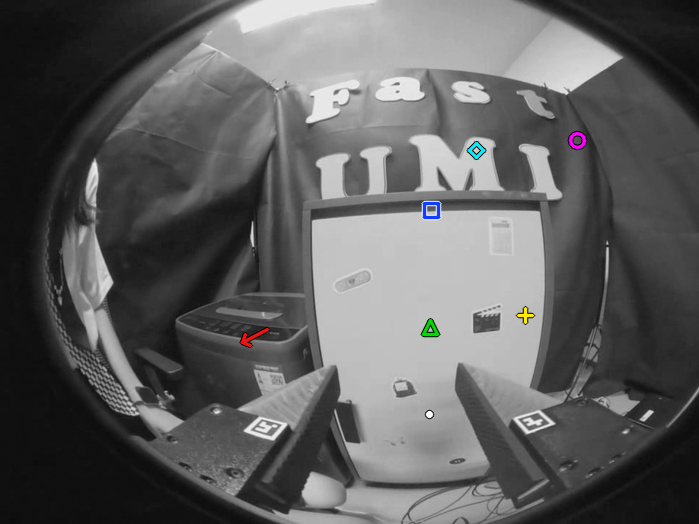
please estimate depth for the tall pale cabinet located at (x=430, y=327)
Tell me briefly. Close to 283 millimetres.
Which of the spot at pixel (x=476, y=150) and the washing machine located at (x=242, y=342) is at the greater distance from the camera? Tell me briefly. The spot at pixel (x=476, y=150), I'd say.
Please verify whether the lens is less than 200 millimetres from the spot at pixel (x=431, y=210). No.
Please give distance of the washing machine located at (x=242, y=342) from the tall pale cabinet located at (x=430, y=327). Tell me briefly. ~305 millimetres
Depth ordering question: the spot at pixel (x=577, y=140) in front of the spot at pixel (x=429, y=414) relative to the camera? No.
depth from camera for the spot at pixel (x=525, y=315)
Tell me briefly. 244 millimetres, roughly.
